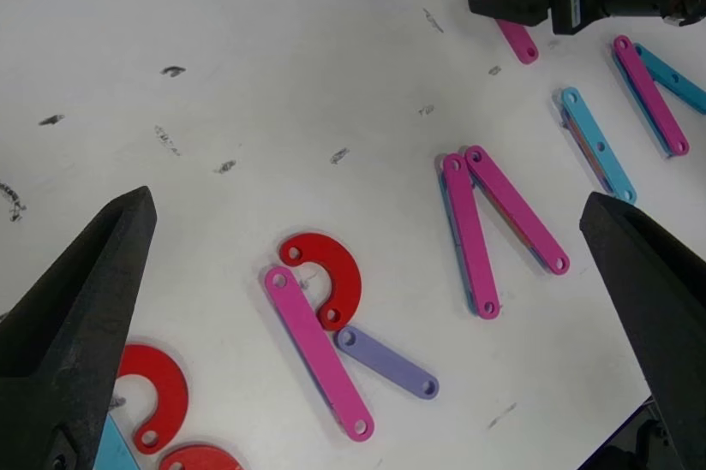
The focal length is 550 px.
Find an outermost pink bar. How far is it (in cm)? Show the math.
Position in the image: (488, 174)
Edges: (467, 148), (565, 272)
Size in pixels = √((565 - 467)² + (272 - 148)²) = 158 px
Real size ≈ 13.0 cm
Distance from the camera = focal length × real size / size in pixels = 550 × 13.0 / 158 = 45.3 cm
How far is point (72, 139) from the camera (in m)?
0.354
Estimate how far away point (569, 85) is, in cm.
50.5
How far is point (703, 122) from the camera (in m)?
0.558
